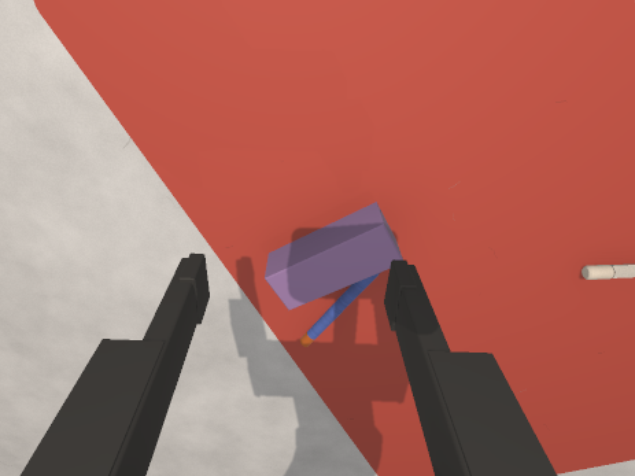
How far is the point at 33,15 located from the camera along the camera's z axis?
17.0cm

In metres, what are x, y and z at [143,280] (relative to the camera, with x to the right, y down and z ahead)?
(-0.118, 0.029, 0.250)

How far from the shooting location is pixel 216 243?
23.5cm

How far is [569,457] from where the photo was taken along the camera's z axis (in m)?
0.356

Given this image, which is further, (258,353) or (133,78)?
(258,353)

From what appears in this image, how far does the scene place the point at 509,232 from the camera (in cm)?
23.5

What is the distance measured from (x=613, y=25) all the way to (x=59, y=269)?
330mm

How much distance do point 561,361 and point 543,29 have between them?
0.227 metres

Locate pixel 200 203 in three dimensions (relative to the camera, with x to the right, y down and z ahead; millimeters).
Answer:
(-69, -20, 221)

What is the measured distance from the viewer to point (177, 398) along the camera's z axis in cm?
31.4

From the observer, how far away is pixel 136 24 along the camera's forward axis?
0.173m

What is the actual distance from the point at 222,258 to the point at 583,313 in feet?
0.787

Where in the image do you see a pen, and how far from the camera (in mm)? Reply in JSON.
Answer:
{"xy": [335, 310], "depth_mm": 255}

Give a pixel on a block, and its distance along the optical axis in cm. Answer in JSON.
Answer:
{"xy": [332, 257], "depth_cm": 20.8}

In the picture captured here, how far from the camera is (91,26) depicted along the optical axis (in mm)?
172

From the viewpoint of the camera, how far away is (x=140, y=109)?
0.630ft

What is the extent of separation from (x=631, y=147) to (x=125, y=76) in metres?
0.258
